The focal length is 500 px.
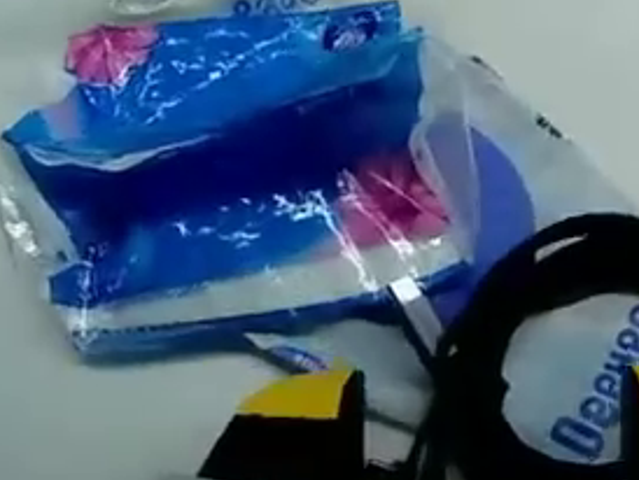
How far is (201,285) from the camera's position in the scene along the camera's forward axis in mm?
141

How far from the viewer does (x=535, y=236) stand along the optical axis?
0.443ft

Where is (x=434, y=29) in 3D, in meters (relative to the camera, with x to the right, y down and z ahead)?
(0.051, -0.099, 0.213)

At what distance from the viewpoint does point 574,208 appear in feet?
0.524

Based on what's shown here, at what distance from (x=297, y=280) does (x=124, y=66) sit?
3.69 inches

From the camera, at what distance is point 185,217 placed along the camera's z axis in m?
0.144

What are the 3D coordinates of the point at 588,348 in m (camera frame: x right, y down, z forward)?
(0.080, 0.036, 0.133)

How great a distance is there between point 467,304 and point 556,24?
0.177m

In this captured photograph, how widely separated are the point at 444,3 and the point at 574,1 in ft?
0.280

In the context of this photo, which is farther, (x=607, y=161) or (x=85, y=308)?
(x=607, y=161)

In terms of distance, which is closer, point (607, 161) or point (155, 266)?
point (155, 266)

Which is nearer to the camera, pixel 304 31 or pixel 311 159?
pixel 311 159

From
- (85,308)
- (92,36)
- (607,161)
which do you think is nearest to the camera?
(85,308)

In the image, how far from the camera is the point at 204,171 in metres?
0.137

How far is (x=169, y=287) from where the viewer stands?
0.459 ft

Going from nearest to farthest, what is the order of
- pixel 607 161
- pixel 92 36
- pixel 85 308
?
pixel 85 308
pixel 92 36
pixel 607 161

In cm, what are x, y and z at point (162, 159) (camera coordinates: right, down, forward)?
(-4.5, -2.0, 13.1)

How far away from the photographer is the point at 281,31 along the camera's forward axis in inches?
6.49

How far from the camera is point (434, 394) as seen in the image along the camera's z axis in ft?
0.413

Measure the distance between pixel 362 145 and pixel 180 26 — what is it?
8.5cm

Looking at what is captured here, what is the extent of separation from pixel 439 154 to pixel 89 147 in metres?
0.107

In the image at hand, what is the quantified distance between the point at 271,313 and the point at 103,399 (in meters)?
0.066

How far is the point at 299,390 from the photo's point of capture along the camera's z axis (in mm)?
105
